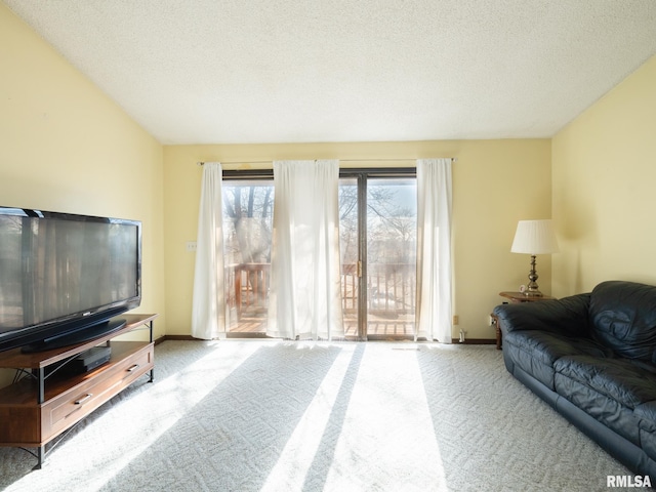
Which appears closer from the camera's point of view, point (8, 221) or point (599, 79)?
point (8, 221)

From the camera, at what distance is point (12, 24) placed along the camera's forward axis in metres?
1.70

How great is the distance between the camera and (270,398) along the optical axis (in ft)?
7.03

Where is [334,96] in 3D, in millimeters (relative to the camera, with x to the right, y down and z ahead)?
(61, -1355, 2459)

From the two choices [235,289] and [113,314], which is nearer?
[113,314]

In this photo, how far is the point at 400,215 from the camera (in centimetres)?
338

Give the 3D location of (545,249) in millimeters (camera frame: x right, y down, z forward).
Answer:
(2171, 36, 2697)

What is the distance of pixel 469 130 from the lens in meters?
3.07

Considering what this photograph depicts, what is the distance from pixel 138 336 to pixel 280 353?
1556mm

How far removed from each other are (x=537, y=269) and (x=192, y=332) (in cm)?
429

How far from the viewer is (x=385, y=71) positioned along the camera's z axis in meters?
2.13

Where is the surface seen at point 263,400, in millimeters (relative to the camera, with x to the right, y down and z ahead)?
(-500, 1204, 2113)

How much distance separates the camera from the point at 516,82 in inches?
88.7

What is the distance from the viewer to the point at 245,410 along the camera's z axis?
1.98 m

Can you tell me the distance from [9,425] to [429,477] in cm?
227

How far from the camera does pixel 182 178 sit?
344 centimetres

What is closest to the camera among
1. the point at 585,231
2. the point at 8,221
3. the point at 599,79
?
the point at 8,221

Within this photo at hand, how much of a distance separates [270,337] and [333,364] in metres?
1.05

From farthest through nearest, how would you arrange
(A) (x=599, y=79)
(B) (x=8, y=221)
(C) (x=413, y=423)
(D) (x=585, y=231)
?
(D) (x=585, y=231) → (A) (x=599, y=79) → (C) (x=413, y=423) → (B) (x=8, y=221)

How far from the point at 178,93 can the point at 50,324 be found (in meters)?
2.03

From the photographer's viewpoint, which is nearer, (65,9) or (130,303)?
(65,9)

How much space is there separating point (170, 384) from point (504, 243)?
12.6 ft

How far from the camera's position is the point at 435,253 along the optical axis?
10.6 ft
